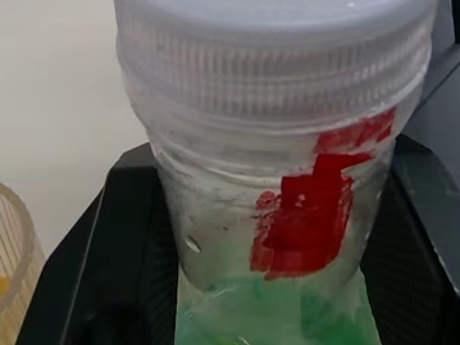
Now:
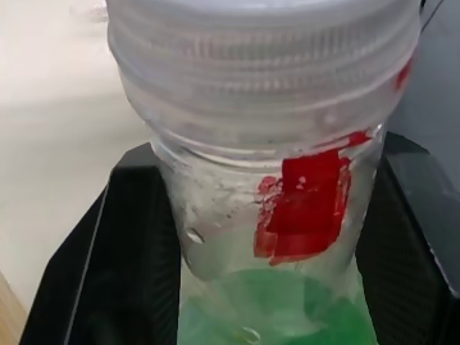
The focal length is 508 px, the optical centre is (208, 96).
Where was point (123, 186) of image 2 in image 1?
on the gripper
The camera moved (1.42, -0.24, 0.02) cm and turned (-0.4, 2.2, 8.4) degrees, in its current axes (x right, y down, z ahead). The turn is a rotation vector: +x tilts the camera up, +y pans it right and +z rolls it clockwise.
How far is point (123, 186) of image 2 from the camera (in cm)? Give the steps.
Same point in image 1: it moves with the camera, so can't triangulate
Estimated depth: about 6.9 cm
